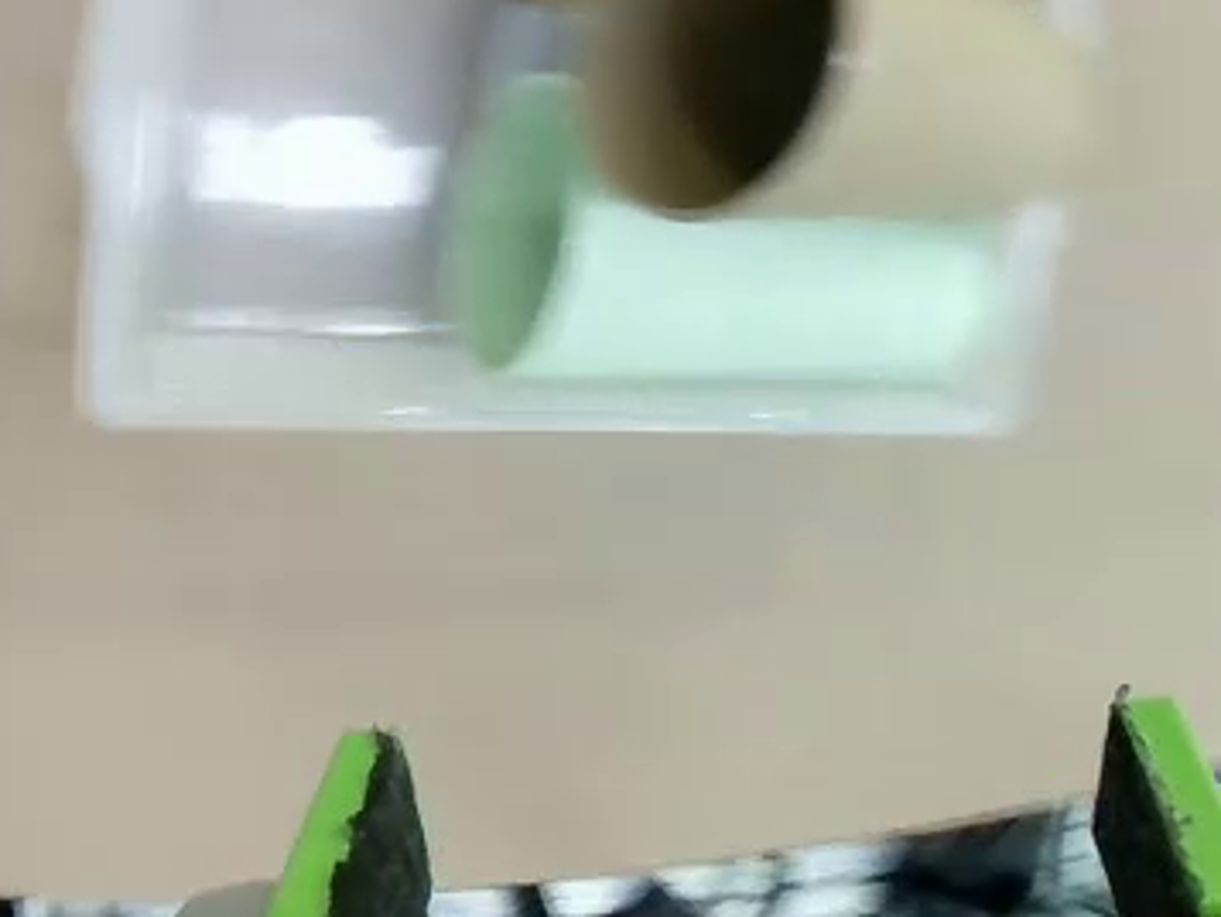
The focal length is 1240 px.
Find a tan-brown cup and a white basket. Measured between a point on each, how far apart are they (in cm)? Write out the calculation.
Tan-brown cup: at (784, 63), depth ≈ 33.1 cm
White basket: at (292, 11), depth ≈ 34.6 cm
Offset across the image ≈ 14.8 cm
Depth offset = 34.6 - 33.1 = 1.5 cm
Straight-line distance = √(offset across the image² + depth offset²) = √(14.8² + 1.5²) = 14.9 cm
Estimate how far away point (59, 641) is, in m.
0.345
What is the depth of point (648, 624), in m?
0.444
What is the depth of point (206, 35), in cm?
33.4
